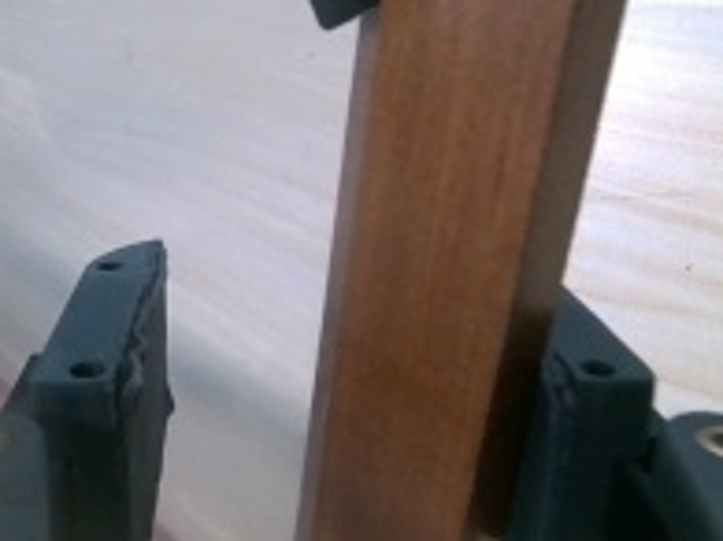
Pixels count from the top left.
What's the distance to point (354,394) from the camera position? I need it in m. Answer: It's 0.08 meters away.
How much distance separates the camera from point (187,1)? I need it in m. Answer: Around 0.10 meters.
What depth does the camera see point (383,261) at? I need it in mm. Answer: I'd say 77 millimeters.
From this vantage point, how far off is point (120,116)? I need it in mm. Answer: It's 118 millimeters away.
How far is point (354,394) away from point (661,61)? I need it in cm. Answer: The distance is about 23 centimeters.
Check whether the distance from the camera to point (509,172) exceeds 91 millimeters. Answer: no
